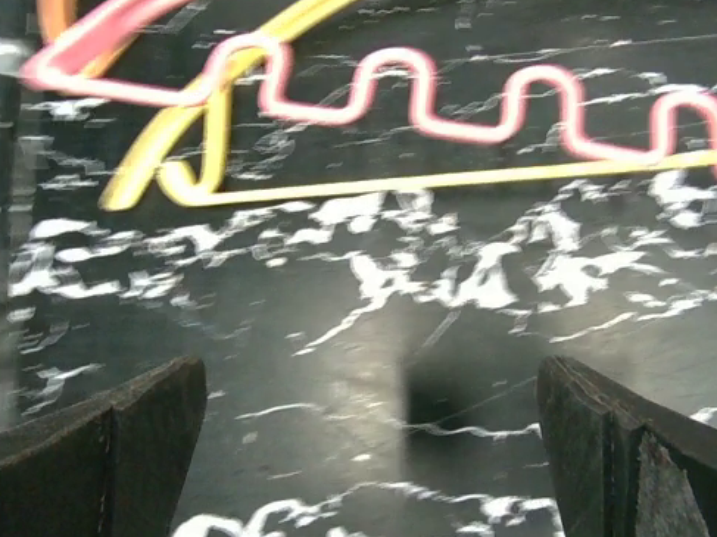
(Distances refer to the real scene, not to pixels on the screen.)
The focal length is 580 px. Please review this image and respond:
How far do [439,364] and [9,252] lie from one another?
0.774 ft

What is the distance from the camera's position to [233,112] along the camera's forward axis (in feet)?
0.947

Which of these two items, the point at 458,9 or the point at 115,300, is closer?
the point at 458,9

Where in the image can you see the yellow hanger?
[299, 15]

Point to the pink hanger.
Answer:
(510, 108)

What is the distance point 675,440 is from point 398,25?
23.5 cm

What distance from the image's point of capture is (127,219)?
0.297m

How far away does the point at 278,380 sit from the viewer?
25.9cm

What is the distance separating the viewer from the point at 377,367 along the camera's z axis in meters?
0.247

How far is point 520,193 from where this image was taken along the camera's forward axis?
241 millimetres

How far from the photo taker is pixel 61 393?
29.2 centimetres

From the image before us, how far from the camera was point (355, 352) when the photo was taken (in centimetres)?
25.1

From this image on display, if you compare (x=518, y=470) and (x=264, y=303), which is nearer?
(x=518, y=470)

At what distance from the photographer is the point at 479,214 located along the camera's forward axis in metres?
0.245

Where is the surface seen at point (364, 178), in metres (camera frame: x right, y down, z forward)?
(0.003, -0.040, 0.263)

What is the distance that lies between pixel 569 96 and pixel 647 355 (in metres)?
0.111

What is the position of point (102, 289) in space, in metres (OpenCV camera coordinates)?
(-0.126, 0.011, 0.295)

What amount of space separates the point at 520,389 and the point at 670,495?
156 mm
